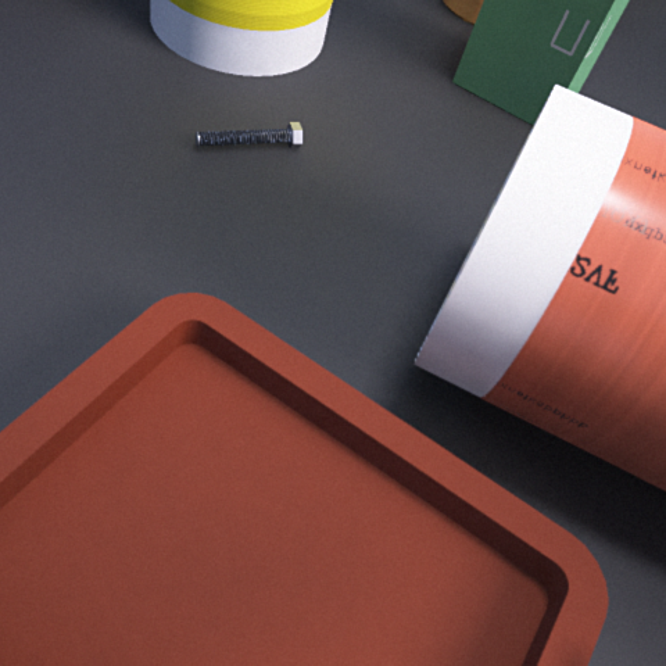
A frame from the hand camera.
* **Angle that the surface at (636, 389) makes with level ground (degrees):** 74
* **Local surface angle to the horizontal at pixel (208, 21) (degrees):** 88
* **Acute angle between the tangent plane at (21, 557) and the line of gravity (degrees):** 90
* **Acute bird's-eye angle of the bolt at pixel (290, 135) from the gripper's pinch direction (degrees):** 15
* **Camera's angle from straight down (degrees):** 40
